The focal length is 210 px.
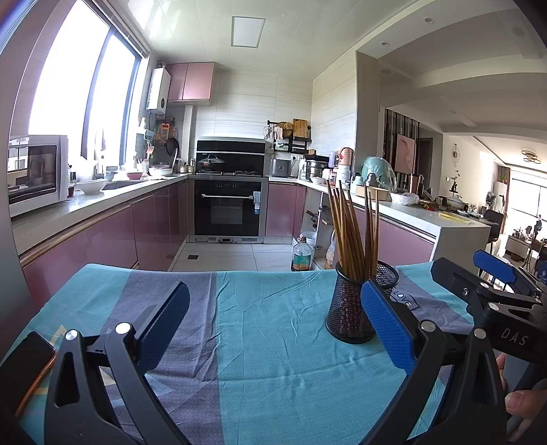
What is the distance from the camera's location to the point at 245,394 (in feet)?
0.552

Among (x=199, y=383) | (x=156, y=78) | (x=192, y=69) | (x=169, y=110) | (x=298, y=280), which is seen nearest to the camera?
(x=199, y=383)

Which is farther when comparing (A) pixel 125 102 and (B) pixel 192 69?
(B) pixel 192 69

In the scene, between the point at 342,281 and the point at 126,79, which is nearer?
the point at 342,281

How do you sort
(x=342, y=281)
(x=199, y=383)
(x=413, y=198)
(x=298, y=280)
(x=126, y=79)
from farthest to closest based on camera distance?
(x=126, y=79) → (x=413, y=198) → (x=298, y=280) → (x=342, y=281) → (x=199, y=383)

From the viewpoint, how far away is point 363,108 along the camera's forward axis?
5.379 feet

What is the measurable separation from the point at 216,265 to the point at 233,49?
7.634 feet

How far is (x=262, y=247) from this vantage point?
240.6cm

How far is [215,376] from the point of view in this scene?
0.186 metres

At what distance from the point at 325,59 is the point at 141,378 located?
8.954ft

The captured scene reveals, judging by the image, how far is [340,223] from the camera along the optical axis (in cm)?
33.1

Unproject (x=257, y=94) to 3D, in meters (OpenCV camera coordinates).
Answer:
(-0.217, -1.705, 2.505)

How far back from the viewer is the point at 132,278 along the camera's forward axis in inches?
13.02

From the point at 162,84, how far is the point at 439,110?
4.182m

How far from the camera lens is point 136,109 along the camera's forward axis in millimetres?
1660

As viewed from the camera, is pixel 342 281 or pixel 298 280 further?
pixel 298 280

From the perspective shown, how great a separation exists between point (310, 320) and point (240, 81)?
9.760 feet

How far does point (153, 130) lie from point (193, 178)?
0.825 m

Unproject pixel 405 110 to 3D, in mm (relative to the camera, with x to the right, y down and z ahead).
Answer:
(2321, -1969, 2874)

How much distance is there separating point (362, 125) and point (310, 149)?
111.8 centimetres

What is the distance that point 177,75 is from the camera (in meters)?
2.009

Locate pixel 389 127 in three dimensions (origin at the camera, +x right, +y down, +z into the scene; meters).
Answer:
(1.948, -1.601, 2.977)

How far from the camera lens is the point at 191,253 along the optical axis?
6.870 ft
